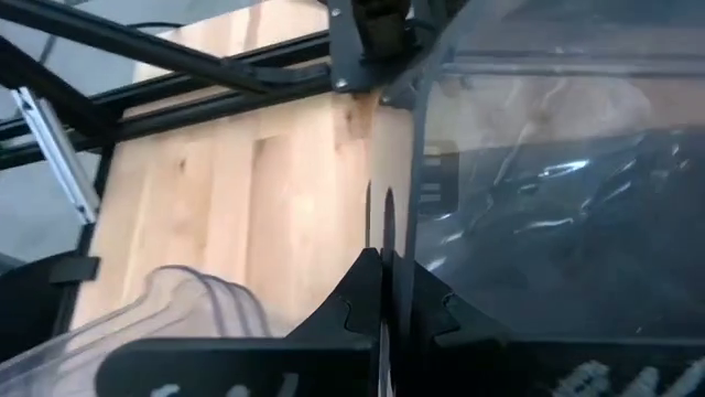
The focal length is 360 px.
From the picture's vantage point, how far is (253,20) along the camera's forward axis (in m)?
0.472

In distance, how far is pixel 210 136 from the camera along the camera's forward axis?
0.414 meters

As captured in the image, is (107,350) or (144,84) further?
(144,84)

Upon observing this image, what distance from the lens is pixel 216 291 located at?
1.078 feet

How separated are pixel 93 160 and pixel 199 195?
14.3 centimetres

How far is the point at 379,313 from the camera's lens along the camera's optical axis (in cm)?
6.7

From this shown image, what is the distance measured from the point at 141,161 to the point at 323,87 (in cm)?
23.5

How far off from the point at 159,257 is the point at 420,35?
348 millimetres

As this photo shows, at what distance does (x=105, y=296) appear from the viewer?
1.170ft

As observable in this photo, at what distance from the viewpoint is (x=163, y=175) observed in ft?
1.338

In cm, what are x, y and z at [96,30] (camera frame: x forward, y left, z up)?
(30.5, 21.7, 14.6)

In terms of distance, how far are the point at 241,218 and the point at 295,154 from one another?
85 mm

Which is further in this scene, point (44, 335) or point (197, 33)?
point (197, 33)

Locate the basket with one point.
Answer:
[529,165]

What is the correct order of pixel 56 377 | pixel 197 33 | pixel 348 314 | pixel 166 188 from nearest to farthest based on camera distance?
pixel 348 314, pixel 56 377, pixel 166 188, pixel 197 33

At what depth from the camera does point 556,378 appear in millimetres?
36

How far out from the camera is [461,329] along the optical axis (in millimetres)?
61

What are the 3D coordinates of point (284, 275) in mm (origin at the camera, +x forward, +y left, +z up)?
(320, 57, -68)
